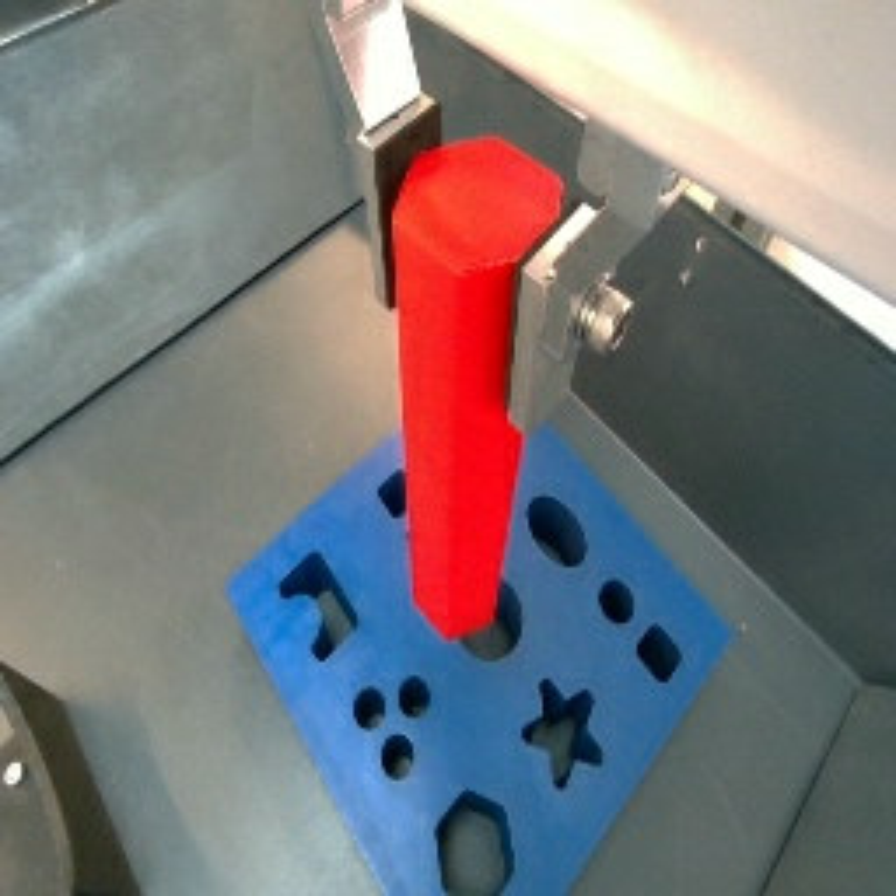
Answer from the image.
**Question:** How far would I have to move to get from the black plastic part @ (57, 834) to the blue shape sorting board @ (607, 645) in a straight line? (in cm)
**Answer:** Around 31.3 cm.

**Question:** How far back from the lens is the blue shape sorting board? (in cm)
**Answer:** Around 33.8 cm.

